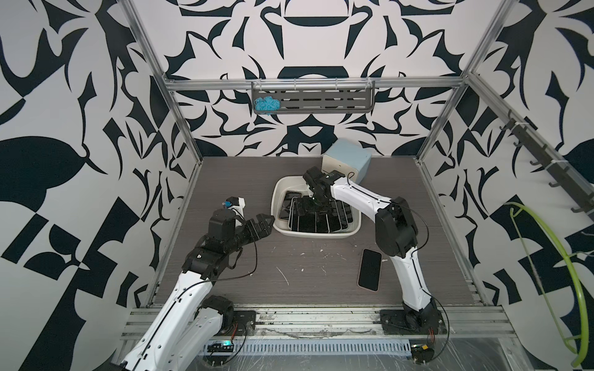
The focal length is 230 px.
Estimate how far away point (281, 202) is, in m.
1.040
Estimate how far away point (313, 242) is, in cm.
93.3
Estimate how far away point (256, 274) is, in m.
0.857
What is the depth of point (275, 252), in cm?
91.1
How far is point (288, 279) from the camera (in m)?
0.845
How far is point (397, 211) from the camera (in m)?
0.607
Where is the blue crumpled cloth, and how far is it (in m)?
(268, 105), 0.922 m
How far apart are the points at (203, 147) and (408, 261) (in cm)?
105.7
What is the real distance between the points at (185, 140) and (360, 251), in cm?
94.6
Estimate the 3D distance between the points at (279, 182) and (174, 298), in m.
0.621
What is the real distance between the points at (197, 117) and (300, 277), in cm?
82.9
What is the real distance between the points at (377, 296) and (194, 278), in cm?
61.5
